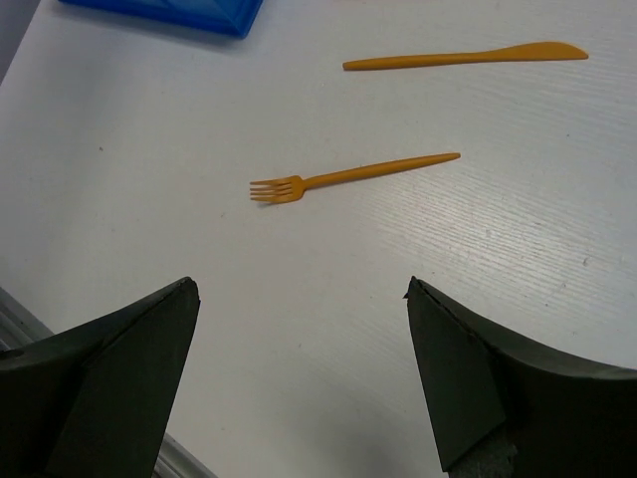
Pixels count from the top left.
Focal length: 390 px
From the surface at (268, 205) to the surface at (489, 379) it is 29.6 cm.
From the viewpoint of this photo, the surface at (268, 205) is 35.7 cm away.
Straight-line distance, the surface at (542, 66) to the surface at (284, 372): 31.5 cm.
Measured in 3D, the distance from the surface at (412, 48) to the surface at (268, 48) is 14.5 cm.
Of the two, the surface at (412, 48) and the surface at (489, 379), the farther is the surface at (412, 48).
